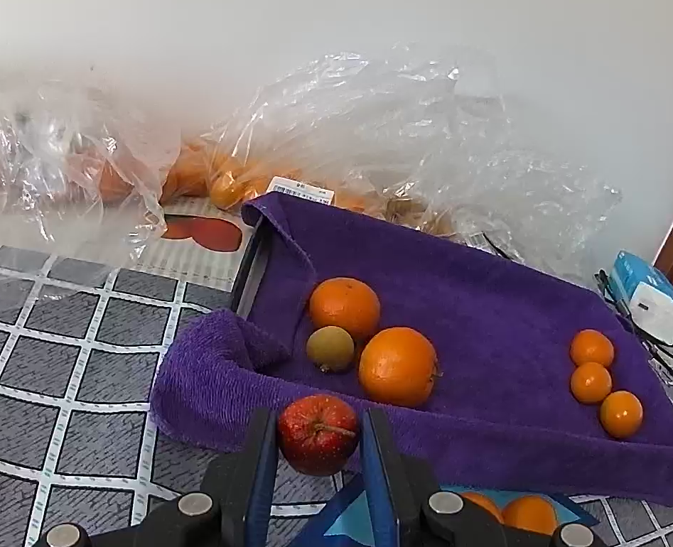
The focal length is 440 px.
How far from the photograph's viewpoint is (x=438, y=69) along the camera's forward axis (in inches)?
13.27

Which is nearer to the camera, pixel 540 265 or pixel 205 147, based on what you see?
pixel 205 147

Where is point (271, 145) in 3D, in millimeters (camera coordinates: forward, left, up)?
(388, 58, 119)

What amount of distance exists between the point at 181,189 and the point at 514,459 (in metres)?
0.339

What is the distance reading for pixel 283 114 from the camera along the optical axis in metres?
0.391

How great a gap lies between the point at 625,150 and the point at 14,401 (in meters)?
0.704

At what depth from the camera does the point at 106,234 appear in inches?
9.68

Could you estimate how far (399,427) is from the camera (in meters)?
0.174

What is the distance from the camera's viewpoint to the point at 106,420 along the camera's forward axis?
0.531ft

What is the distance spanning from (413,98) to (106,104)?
28.2 cm

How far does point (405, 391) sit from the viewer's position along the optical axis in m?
0.202

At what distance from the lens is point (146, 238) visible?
23.3 centimetres

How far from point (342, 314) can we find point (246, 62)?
0.307 meters

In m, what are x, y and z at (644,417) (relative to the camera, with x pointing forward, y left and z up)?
(0.268, -0.244, -0.106)

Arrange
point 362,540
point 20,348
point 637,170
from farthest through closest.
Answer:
1. point 637,170
2. point 20,348
3. point 362,540

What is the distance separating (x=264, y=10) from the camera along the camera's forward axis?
38.4cm

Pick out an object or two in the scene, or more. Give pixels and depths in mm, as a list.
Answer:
- red apple (318,432): 105 mm

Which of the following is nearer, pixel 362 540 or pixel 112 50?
pixel 362 540
